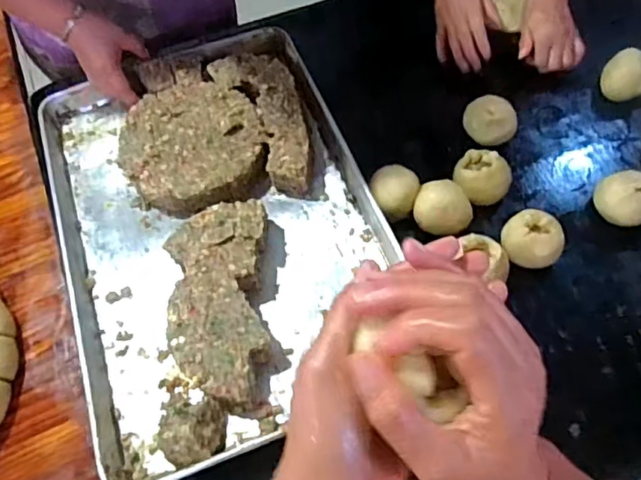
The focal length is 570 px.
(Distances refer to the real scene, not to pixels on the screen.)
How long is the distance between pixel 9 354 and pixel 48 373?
0.050 m

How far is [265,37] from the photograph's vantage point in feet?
2.983

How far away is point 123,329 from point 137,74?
1.315 feet

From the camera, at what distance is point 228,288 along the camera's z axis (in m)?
0.700

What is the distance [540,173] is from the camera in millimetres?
818

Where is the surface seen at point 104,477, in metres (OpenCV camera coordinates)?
(-0.228, 0.250, 0.621)

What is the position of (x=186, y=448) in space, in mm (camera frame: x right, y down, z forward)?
(-144, 225, 633)

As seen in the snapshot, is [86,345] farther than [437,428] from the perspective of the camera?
Yes

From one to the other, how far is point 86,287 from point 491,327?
637 mm

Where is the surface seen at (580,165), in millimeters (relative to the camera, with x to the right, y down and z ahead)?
(372, -107, 807)

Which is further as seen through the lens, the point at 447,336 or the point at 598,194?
the point at 598,194

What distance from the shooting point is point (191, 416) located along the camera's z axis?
0.639m

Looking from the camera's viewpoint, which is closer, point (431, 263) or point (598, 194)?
point (431, 263)

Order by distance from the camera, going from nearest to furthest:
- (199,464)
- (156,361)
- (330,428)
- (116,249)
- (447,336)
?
(447,336)
(330,428)
(199,464)
(156,361)
(116,249)

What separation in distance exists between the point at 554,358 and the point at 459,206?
218 mm

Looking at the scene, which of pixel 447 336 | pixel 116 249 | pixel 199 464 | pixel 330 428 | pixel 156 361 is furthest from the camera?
pixel 116 249

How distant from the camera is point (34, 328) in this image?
0.720 m

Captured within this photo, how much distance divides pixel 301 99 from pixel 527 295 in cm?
44.5

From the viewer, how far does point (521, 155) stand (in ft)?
2.741

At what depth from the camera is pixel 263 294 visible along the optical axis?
748mm

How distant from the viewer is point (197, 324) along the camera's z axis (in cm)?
68.2

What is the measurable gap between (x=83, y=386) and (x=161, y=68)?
47.6 centimetres

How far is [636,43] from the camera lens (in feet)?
2.912
